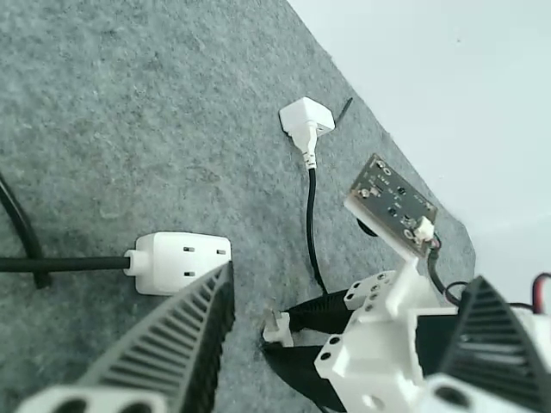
The Euclidean distance from the seated plug at x=309, y=149 to the white outlet socket at x=182, y=262 measures 171mm.
The white outlet socket at x=182, y=262 lies at roughly 185mm from the camera.
The estimated depth of the seated plug at x=309, y=149 from the camera is 320mm.
From the viewpoint of this photo, point x=59, y=308 is 155mm away.
In the real scene, point x=261, y=60 and point x=304, y=338 are separated by 230mm, point to point.
Along the camera's viewing axis, point x=304, y=338 is 273mm out.
The segment joining point x=280, y=243 and point x=59, y=308 has a length of 156mm.
